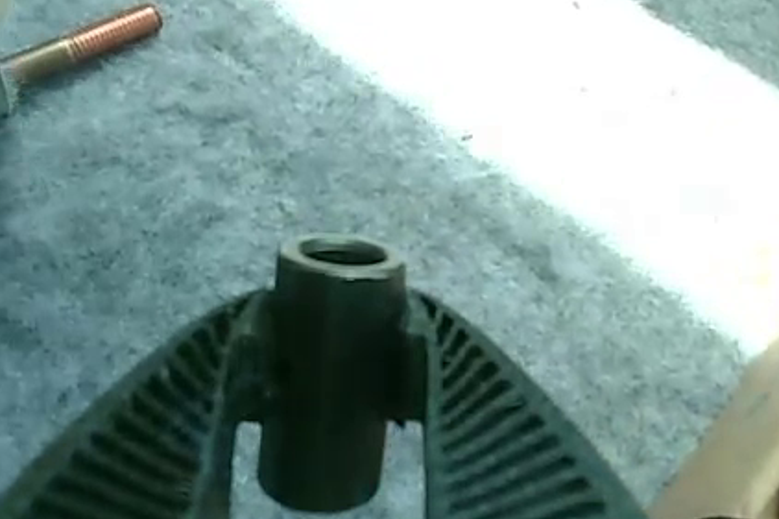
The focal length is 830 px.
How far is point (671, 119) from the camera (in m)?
0.265
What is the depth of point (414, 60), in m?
0.263
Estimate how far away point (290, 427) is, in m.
0.123
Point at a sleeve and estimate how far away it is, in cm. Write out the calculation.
Pixel: (331, 359)
Endpoints: (330, 513), (353, 237)
Span in pixels = √((353 - 330)² + (513 - 237)²) = 277 px
Actual span ≈ 4.3 cm
Distance = focal length × actual span / span in pixels = 830 × 4.3 / 277 = 12.9 cm
